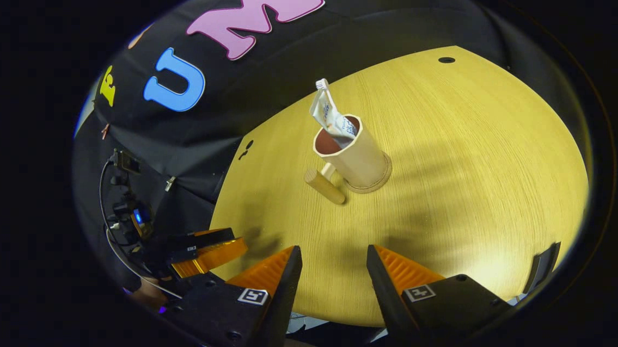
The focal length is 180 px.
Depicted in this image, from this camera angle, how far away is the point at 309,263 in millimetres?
277

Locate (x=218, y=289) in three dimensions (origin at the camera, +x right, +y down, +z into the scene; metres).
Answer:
(-0.052, 0.072, 0.067)

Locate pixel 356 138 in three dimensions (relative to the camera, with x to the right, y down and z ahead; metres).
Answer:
(0.058, -0.049, 0.206)

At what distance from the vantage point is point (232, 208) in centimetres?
58.5

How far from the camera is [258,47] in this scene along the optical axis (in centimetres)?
39.0

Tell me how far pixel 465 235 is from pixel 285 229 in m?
0.334

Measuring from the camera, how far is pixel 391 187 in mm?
253

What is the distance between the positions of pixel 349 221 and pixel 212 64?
2.168 feet

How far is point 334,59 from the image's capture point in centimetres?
45.7

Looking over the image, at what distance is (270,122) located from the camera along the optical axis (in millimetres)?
750

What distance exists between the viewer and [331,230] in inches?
11.24

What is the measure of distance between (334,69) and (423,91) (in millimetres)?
334

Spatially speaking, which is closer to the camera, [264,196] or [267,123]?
[264,196]

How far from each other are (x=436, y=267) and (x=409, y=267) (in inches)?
4.83

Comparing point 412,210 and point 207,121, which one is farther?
point 207,121

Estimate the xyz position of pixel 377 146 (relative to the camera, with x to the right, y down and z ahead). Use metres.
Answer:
(0.101, -0.046, 0.245)

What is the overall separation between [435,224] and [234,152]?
3.152ft

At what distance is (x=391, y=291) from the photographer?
0.225 ft

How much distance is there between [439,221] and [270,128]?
2.261 feet

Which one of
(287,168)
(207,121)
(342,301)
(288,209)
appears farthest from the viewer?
(207,121)

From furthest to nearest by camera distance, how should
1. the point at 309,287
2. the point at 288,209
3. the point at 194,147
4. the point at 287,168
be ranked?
the point at 194,147
the point at 287,168
the point at 288,209
the point at 309,287

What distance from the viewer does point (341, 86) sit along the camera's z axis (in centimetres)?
53.1
